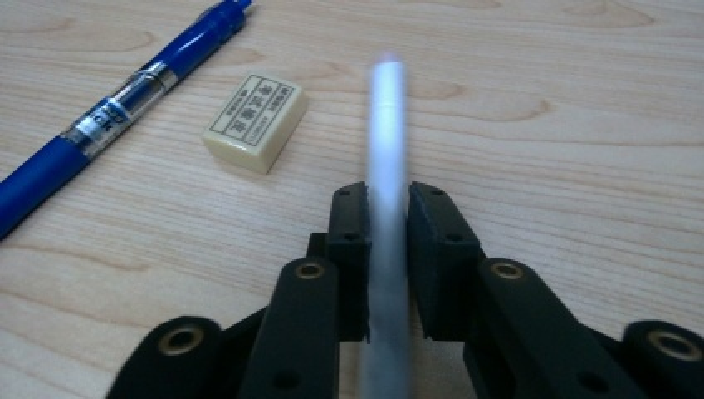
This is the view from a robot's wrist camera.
How big is the eraser along its longest side? 3.4 centimetres
Tell me the width of the eraser in the real world. 2.3 centimetres
So how far away from us is the eraser in this picture? 11.9 centimetres
What depth does the camera see the white stick at? 10.2 centimetres
